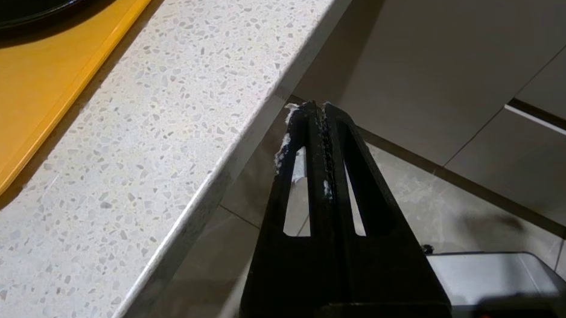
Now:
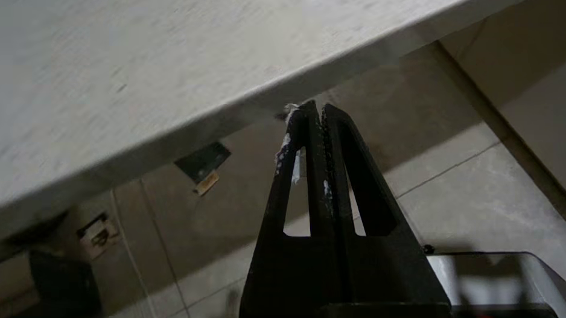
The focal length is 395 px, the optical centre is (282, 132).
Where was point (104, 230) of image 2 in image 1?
hidden
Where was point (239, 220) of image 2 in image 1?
[186, 266]
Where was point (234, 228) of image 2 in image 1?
[182, 276]
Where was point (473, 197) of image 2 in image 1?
[414, 190]
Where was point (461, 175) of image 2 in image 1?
[398, 170]
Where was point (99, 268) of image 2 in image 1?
out of view
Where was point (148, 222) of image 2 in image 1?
hidden
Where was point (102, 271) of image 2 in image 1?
out of view
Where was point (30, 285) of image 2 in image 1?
out of view
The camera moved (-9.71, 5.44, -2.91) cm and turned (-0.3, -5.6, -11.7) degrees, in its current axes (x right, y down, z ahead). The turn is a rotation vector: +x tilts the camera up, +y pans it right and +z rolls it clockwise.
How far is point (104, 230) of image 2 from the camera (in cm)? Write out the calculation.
Same point in image 1: hidden, so can't triangulate
Estimated depth ≈ 107.8 cm
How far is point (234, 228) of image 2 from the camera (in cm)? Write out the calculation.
Same point in image 1: (182, 276)
Lens distortion: small
With the camera's turn undone = (182, 276) rotated by (0.3, 5.6, 11.7) degrees = (196, 252)
Shift in x = 196 − 234 = -38 px
Pixels from centre = 196 − 282 = -86 px
Depth = (focal length × move right − pixels from centre × move ahead) ÷ shift = (395 × (-9.71) − (-86) × (-2.91)) ÷ (-38) = (-3835.45 − 250.26) ÷ (-38) = -4085.71 ÷ (-38) = 107.5 cm
